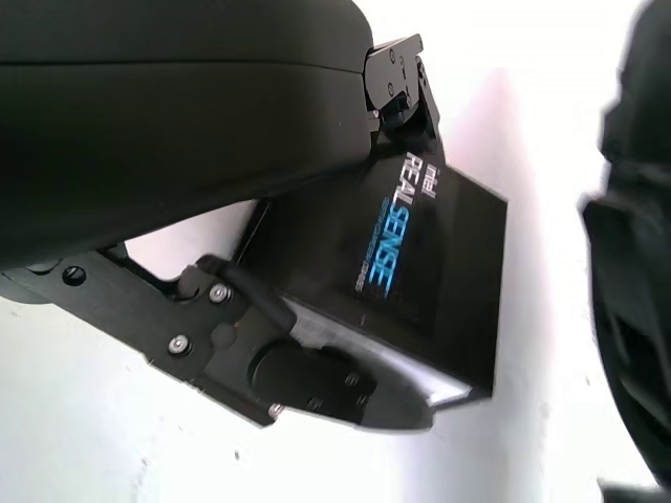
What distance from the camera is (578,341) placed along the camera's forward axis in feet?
0.764

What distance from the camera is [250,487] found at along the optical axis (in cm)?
19.1

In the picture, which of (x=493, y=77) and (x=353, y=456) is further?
(x=493, y=77)

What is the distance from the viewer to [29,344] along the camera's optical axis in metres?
0.204

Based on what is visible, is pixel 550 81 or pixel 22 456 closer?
pixel 22 456

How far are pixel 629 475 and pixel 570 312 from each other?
8.6 centimetres

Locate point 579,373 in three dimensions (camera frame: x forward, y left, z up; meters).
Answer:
(0.227, -0.136, -0.070)

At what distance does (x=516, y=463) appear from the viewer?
0.682 feet

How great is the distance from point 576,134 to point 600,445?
0.653ft

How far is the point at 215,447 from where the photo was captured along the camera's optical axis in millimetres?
195

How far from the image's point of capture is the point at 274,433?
0.654ft

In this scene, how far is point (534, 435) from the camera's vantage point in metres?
0.213

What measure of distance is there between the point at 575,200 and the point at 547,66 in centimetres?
11.3

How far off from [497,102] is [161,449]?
11.62 inches

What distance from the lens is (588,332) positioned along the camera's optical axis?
23.5 centimetres

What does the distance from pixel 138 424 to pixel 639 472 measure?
255 mm

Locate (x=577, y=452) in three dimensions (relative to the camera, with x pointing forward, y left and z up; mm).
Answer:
(213, -127, -107)

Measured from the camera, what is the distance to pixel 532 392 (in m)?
0.221

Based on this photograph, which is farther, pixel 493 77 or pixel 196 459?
pixel 493 77

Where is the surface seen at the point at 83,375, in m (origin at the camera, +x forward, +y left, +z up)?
(0.201, 0.124, -0.063)

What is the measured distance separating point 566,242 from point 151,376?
25.0cm
